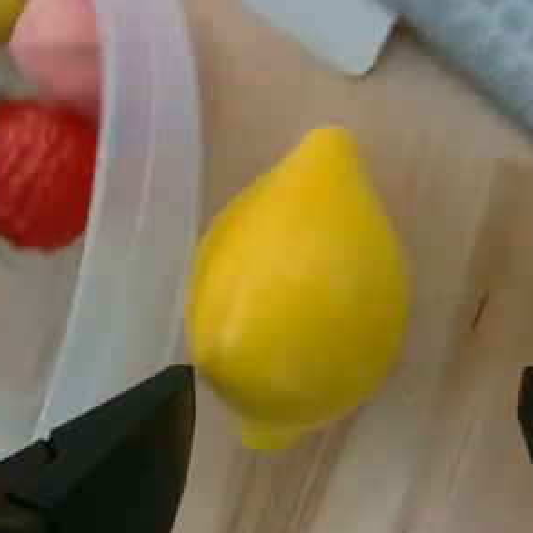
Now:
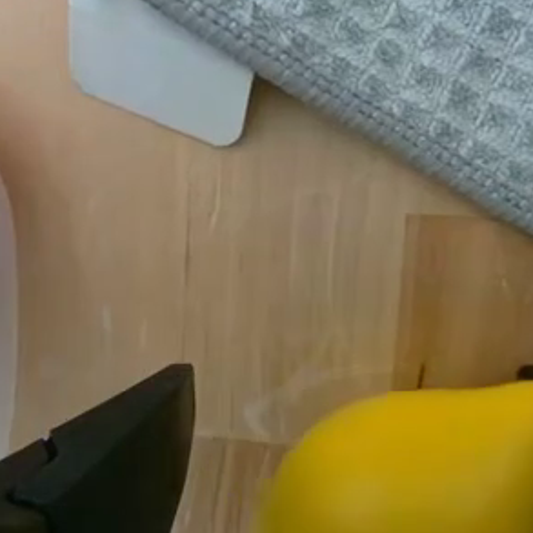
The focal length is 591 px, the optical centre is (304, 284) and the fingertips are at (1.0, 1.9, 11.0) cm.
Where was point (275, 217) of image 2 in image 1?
[387, 148]
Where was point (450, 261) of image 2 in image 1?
[527, 206]
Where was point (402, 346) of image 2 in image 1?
[472, 274]
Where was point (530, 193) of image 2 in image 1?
out of view
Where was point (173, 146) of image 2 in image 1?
[311, 70]
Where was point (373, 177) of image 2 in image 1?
[476, 122]
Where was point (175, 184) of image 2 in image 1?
[307, 105]
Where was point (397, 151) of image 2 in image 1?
[503, 103]
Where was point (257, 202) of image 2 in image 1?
[372, 130]
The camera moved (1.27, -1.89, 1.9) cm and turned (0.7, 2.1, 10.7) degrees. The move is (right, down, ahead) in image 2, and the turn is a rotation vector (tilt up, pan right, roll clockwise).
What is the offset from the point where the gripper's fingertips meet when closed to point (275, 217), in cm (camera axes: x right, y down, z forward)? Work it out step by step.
Match in image 1: (387, 148)
Lens distortion: small
Without the rotation = (387, 148) rotated by (-0.7, -2.1, -10.7) degrees = (339, 145)
Disparity in y = 145 - 217 = -72 px
Pixels from centre = 145 - 284 = -139 px
Depth = (focal length × move down - pixels from centre × move ahead) / disparity = (591 × (-1.89) - (-139) × 1.9) / (-72) = (-1116.99 - (-264.1)) / (-72) = -852.89 / (-72) = 11.8 cm
Right of the camera = (x - centre x) × depth / focal length = (275 - 304) × 11.8 / 591 = -0.6 cm
Down from the camera = (y - centre y) × depth / focal length = (217 - 284) × 11.8 / 591 = -1.3 cm
From the fingertips = (right, down, depth) - fingertips = (-0.6, -1.3, 11.8) - (1.0, 1.9, 11.0) = (-1.6, -3.2, 0.8) cm
Between the fingers? no
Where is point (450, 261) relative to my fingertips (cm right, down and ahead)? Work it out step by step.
Match in image 1: (527, 206)
Lens distortion: small
Without the rotation = (527, 206) rotated by (-0.7, -2.1, -10.7) degrees = (485, 177)
Disparity in y = 177 - 261 = -84 px
Pixels from centre = 177 - 284 = -107 px
Depth = (focal length × move down - pixels from centre × move ahead) / disparity = (591 × (-1.89) - (-107) × 1.9) / (-84) = (-1116.99 - (-203.3)) / (-84) = -913.69 / (-84) = 10.9 cm
Right of the camera = (x - centre x) × depth / focal length = (450 - 304) × 10.9 / 591 = 2.7 cm
Down from the camera = (y - centre y) × depth / focal length = (261 - 284) × 10.9 / 591 = -0.4 cm
From the fingertips = (right, down, depth) - fingertips = (2.7, -0.4, 10.9) - (1.0, 1.9, 11.0) = (1.7, -2.3, -0.1) cm
Between the fingers? no
